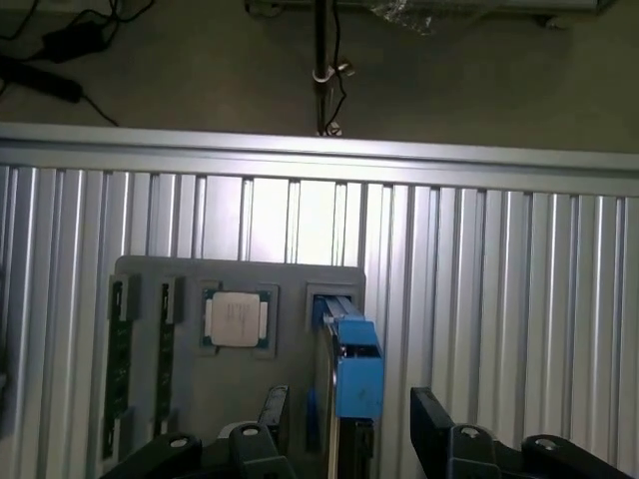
depth of the point at (x=337, y=217): 0.331 m.
depth of the point at (x=44, y=92): 1.166 m.
depth of the point at (x=605, y=407): 0.326 m.
